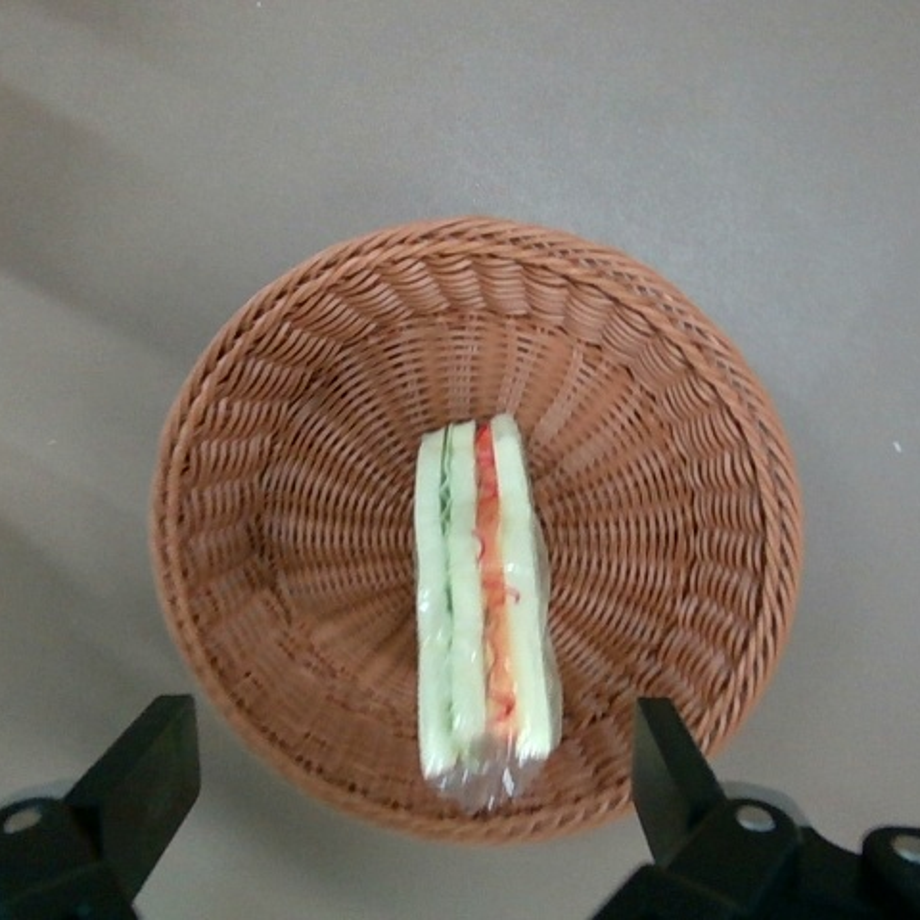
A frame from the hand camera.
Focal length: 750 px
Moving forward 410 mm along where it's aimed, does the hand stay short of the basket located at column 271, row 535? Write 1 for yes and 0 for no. 0
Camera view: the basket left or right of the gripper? Left
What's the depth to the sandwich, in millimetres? 296 mm
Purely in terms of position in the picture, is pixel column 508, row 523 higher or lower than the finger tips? Higher
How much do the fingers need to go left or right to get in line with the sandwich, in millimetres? Right: 16 mm
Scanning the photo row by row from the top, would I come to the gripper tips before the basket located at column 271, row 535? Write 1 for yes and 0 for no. 0
